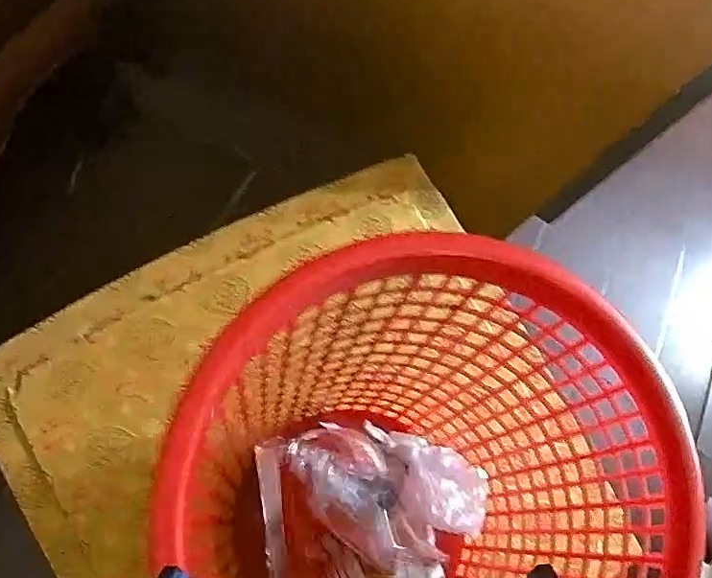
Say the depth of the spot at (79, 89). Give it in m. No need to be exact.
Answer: 0.54 m
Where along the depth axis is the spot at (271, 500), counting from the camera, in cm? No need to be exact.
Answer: 29 cm
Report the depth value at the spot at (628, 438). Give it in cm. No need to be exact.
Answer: 23 cm
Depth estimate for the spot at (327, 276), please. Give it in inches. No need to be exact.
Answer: 8 in
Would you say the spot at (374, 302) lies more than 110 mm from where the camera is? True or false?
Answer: True
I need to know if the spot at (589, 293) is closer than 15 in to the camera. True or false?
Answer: True
